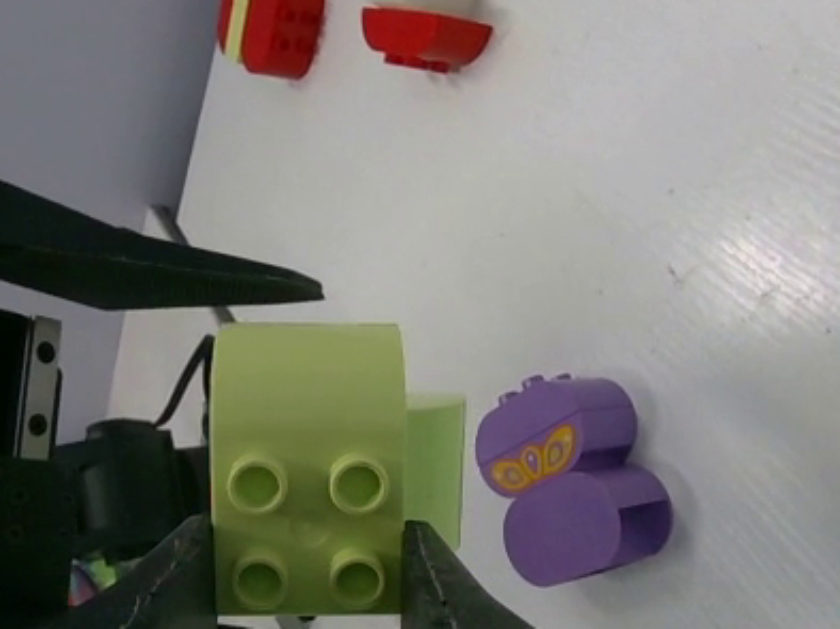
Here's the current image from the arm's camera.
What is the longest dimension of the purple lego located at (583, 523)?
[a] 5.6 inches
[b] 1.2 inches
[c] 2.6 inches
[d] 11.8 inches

[c] 2.6 inches

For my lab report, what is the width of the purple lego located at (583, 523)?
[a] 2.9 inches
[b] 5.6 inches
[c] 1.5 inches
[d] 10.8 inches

[c] 1.5 inches

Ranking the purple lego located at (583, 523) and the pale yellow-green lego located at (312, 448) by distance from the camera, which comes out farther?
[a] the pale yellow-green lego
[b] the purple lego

[b] the purple lego

